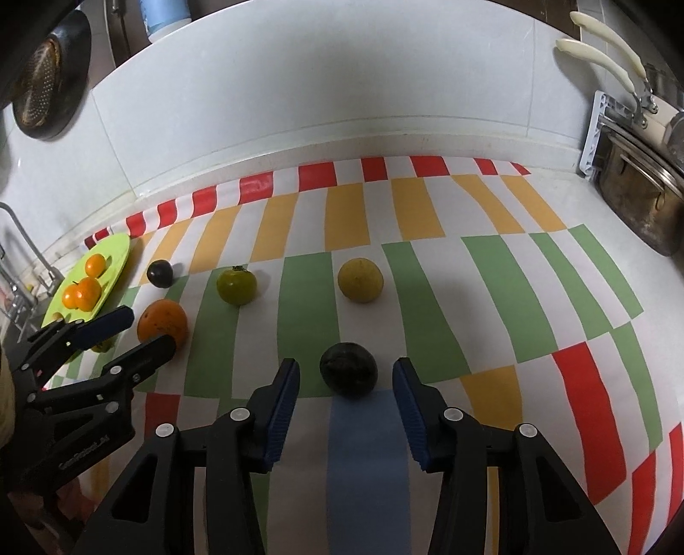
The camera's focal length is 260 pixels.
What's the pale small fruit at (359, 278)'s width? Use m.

0.028 m.

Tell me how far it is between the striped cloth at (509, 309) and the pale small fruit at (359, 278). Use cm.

10.5 cm.

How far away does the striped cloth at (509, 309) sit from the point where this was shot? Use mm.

154 mm.

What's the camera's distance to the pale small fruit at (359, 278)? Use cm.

15.9 cm.

